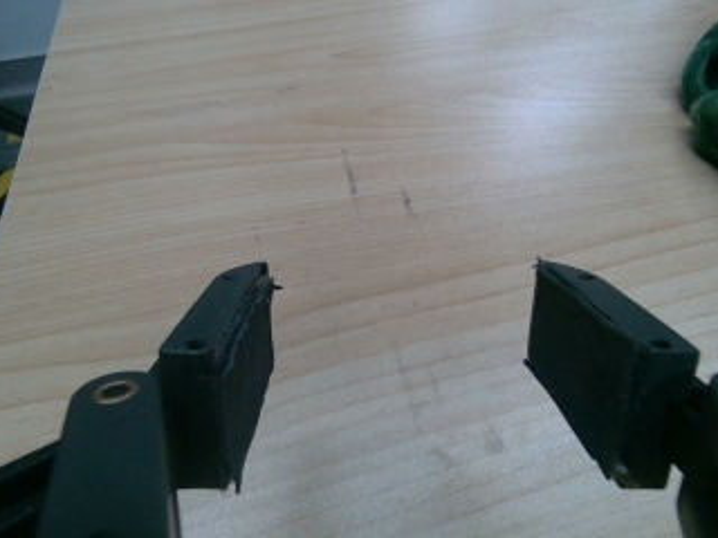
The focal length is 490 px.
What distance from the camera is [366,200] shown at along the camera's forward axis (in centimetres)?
20.6

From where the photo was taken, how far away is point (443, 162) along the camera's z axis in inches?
8.62

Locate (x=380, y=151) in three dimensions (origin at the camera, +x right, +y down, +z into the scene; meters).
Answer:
(0.010, -0.054, 0.225)

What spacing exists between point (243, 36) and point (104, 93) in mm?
86

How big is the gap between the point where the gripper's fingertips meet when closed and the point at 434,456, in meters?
0.058

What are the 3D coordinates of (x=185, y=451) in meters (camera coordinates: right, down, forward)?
(-0.026, 0.027, 0.072)

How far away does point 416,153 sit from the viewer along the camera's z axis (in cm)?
22.3

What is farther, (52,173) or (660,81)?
(660,81)

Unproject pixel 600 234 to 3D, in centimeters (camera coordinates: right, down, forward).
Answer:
(9.5, -1.4, 19.3)

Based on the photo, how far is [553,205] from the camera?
0.203 m

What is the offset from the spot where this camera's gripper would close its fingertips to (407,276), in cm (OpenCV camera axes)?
(1.0, -0.5, 6.9)

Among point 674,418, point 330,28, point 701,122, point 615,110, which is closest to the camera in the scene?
point 674,418

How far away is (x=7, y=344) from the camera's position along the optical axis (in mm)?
168

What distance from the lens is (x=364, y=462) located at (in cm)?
14.3

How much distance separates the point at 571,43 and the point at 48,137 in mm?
283

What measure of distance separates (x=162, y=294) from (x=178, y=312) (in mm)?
11

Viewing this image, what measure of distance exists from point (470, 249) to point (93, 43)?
0.257 m

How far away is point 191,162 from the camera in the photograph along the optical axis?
0.222 m

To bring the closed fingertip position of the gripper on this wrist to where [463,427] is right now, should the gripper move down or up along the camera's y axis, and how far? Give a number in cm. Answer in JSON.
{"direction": "down", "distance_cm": 4.1}

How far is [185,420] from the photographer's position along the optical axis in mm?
70

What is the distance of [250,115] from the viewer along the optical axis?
24.2 cm

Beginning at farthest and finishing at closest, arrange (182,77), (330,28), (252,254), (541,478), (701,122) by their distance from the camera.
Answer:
1. (330,28)
2. (182,77)
3. (701,122)
4. (252,254)
5. (541,478)

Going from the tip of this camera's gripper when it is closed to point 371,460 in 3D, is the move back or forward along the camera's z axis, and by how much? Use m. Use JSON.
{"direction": "forward", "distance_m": 0.029}

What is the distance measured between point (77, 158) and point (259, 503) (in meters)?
0.181

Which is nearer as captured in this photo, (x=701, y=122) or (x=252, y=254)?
(x=252, y=254)

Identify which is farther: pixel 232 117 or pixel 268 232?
pixel 232 117

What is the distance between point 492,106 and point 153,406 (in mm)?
225
